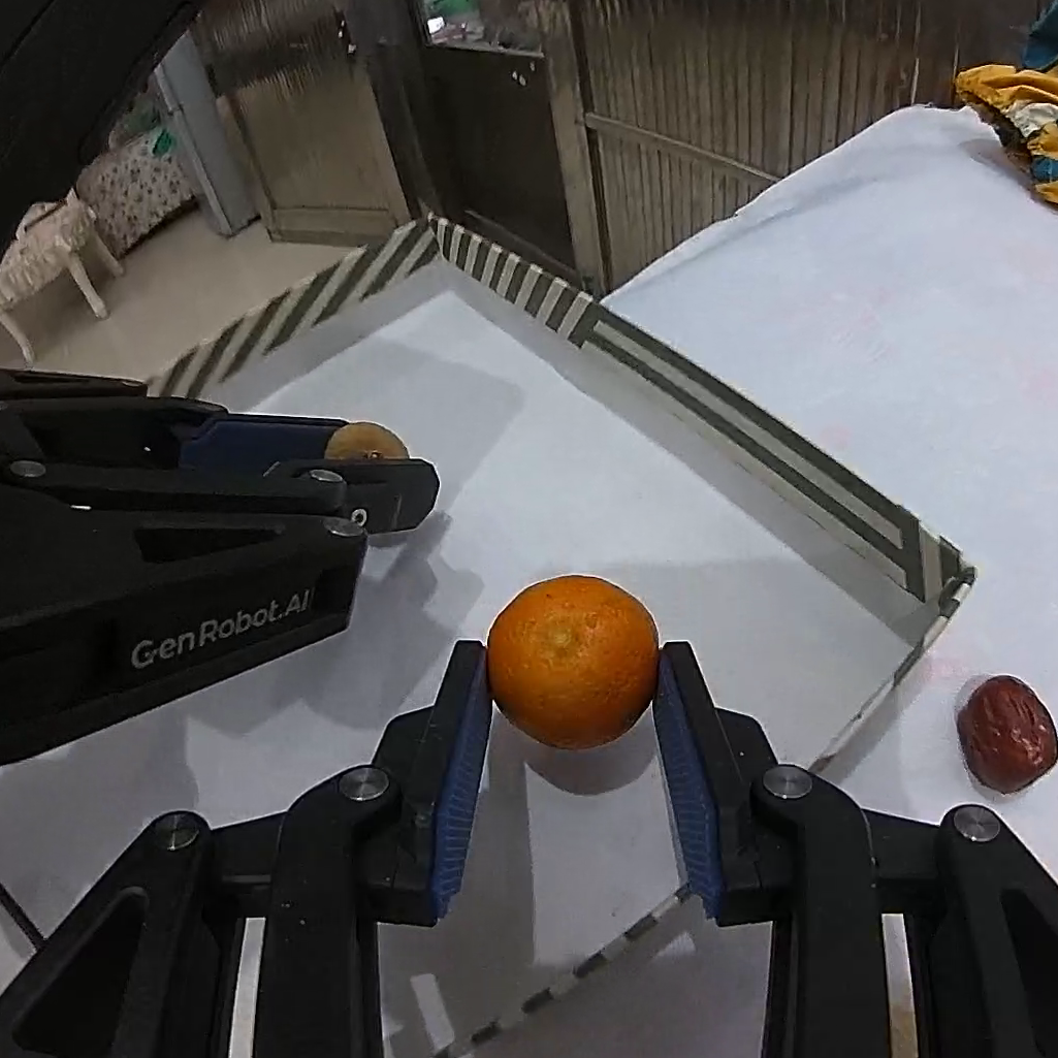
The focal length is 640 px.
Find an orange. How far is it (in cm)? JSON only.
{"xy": [574, 663], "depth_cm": 10.7}
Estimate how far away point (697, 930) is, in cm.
11.0
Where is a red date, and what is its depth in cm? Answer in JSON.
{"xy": [1007, 735], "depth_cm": 10.7}
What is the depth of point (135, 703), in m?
0.062
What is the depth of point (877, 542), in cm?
13.9
